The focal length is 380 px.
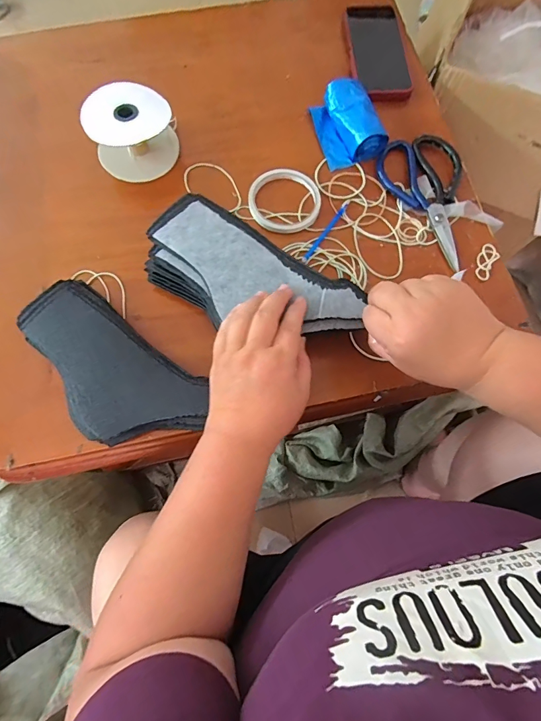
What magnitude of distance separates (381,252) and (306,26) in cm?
38.7

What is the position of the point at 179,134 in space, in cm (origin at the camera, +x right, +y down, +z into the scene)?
(-12.1, -29.9, 49.7)

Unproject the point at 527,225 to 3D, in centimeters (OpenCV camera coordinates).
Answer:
(45.0, -23.6, 65.8)

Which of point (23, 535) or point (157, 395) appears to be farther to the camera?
point (23, 535)

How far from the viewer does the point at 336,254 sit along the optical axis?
1.492 ft

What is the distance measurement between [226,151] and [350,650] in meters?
0.529

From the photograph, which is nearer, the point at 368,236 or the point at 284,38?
the point at 368,236

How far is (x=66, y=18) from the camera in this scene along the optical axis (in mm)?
1239

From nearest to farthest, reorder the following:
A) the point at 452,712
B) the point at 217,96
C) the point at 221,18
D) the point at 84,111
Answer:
the point at 452,712 → the point at 84,111 → the point at 217,96 → the point at 221,18

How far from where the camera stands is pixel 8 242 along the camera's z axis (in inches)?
17.11

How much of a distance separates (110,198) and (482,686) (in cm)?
54.8

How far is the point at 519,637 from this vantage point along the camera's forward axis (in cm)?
18.5

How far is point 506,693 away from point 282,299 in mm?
286

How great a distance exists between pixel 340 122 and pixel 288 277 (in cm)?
27.2

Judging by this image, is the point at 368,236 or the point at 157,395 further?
the point at 368,236

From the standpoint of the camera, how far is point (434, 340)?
29.1 cm

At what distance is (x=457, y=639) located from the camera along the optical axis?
18.7 cm

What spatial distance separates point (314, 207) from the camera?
0.469m

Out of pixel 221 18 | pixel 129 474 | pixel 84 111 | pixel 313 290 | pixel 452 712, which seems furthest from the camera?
pixel 129 474

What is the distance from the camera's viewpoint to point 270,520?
2.498 ft

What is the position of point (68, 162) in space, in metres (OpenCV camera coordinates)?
(-0.255, -0.250, 0.473)

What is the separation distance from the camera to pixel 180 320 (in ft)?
1.386

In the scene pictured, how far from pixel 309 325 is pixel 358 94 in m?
0.332
